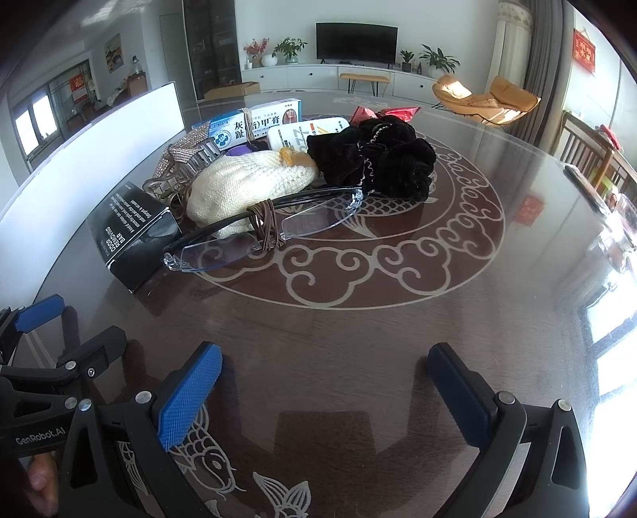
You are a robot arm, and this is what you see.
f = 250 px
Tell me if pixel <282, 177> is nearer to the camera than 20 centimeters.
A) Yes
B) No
A) Yes
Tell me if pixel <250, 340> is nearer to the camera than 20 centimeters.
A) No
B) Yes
B) Yes
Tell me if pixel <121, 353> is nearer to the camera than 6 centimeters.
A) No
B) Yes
A) No
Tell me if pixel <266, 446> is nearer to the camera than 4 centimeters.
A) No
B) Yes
A) No
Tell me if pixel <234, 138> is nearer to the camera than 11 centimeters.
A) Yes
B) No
B) No
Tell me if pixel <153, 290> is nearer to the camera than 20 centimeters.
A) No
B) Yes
B) Yes
